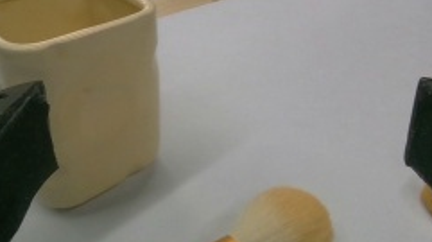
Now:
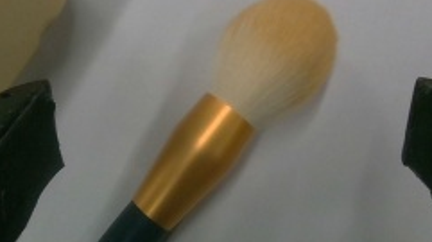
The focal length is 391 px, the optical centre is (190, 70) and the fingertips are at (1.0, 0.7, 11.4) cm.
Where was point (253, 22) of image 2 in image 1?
[269, 192]
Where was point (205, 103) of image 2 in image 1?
[223, 240]
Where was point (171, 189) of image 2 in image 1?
out of view
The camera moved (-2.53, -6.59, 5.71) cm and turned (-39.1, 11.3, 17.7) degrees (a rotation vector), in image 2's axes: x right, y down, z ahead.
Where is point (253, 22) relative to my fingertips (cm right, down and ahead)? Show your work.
Match in image 1: (269, 192)
Lens distortion: small
Without the rotation = (269, 192) rotated by (39.1, -11.3, -17.7) degrees = (181, -101)
Shift in y = -101 - 22 = -123 px
Pixels from centre = -101 - 70 = -171 px
Depth = (focal length × move down - pixels from centre × move ahead) / shift = (391 × (-6.59) - (-171) × 5.71) / (-123) = (-2576.69 - (-976.41)) / (-123) = -1600.28 / (-123) = 13.0 cm
Right of the camera = (x - centre x) × depth / focal length = (253 - 190) × 13.0 / 391 = 2.1 cm
Down from the camera = (y - centre y) × depth / focal length = (22 - 70) × 13.0 / 391 = -1.6 cm
From the fingertips = (right, down, depth) - fingertips = (2.1, -1.6, 13.0) - (1.0, 0.7, 11.4) = (1.1, -2.3, 1.6) cm
Would closing now pinch that exact spot? no
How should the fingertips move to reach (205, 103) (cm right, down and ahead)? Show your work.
Match in image 1: (223, 240)
Lens distortion: small
Without the rotation = (223, 240) rotated by (39.1, -11.3, -17.7) degrees = (150, -41)
Shift in y = -41 - 103 = -144 px
Pixels from centre = -41 - 70 = -111 px
Depth = (focal length × move down - pixels from centre × move ahead) / shift = (391 × (-6.59) - (-111) × 5.71) / (-144) = (-2576.69 - (-633.81)) / (-144) = -1942.88 / (-144) = 13.5 cm
Right of the camera = (x - centre x) × depth / focal length = (205 - 190) × 13.5 / 391 = 0.5 cm
Down from the camera = (y - centre y) × depth / focal length = (103 - 70) × 13.5 / 391 = 1.1 cm
From the fingertips = (right, down, depth) - fingertips = (0.5, 1.1, 13.5) - (1.0, 0.7, 11.4) = (-0.5, 0.4, 2.1) cm
Would closing now pinch that exact spot? no
